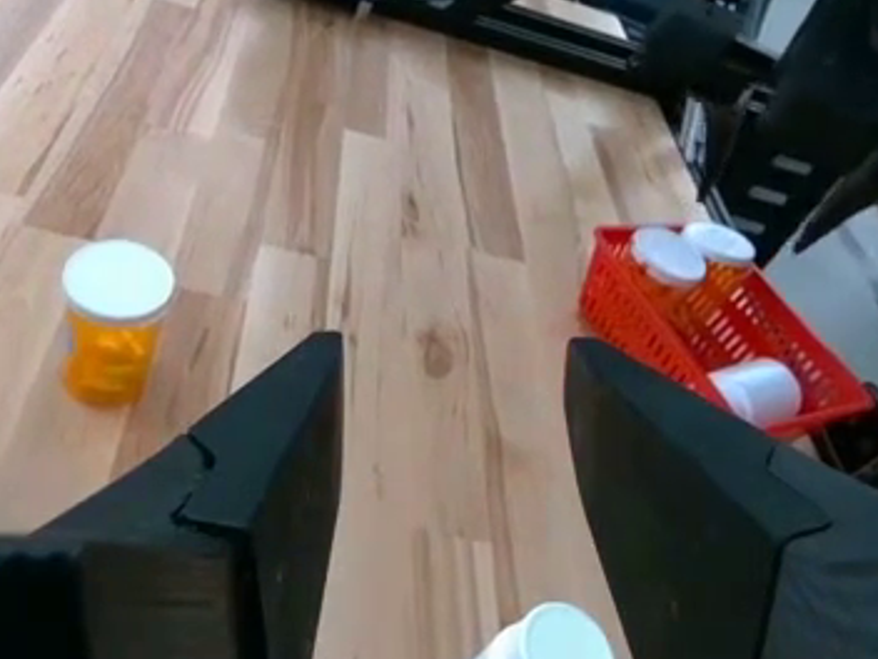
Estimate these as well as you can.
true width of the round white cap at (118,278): 4.4cm
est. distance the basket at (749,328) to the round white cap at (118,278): 38.4cm
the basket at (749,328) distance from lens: 51.0cm
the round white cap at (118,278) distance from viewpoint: 33.8cm
